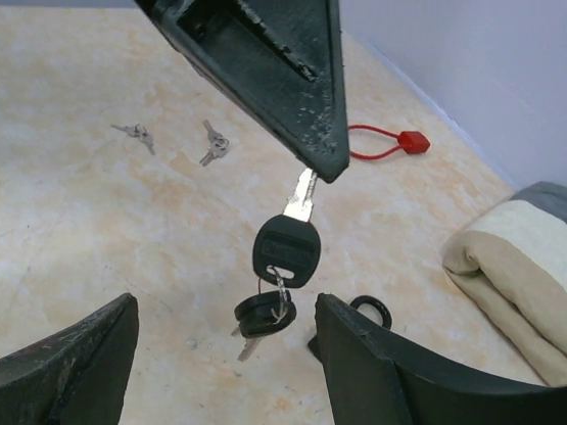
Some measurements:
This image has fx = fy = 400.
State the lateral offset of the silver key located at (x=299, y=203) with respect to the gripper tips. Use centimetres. 2.7 centimetres right, roughly.
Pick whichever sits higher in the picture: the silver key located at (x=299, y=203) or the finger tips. The silver key located at (x=299, y=203) is higher in the picture.
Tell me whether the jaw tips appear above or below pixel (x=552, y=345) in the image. In the image, the jaw tips are above pixel (x=552, y=345).
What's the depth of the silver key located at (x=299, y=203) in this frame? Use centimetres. The depth is 15.7 centimetres.
